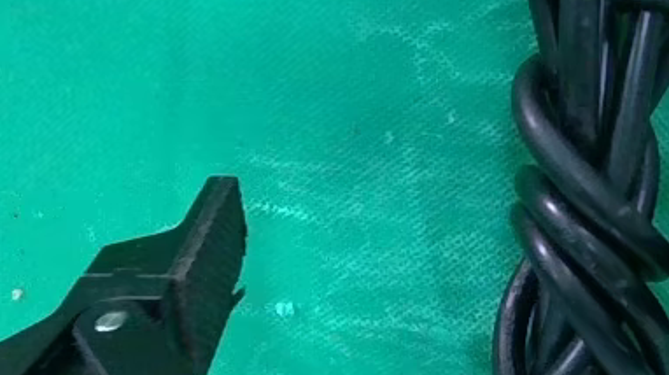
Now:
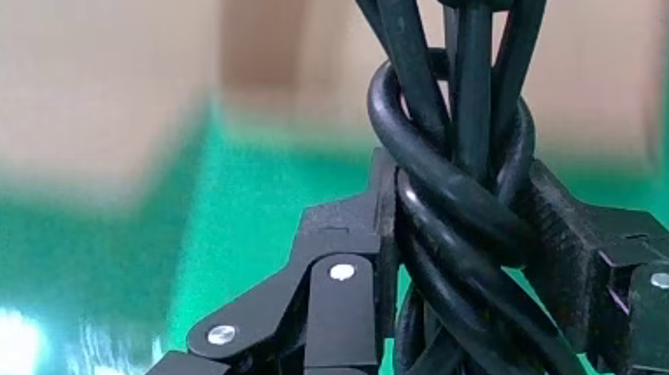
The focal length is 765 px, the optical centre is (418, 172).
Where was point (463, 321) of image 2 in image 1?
moved
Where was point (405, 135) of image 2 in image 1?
moved
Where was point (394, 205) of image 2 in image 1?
on the gripper
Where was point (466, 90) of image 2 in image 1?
moved
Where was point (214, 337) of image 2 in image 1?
on the gripper
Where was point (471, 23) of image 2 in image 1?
moved
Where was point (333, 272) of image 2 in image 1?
on the gripper
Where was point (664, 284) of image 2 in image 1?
on the gripper
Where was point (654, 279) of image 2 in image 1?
on the gripper
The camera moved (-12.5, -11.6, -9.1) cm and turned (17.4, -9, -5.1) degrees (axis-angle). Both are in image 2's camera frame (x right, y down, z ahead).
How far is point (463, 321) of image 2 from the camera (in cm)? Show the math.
Match in image 1: it moved, so can't triangulate
Estimated depth ≈ 13.2 cm
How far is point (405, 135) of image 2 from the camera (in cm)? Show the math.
Match in image 1: it moved, so can't triangulate
Estimated depth ≈ 13.5 cm
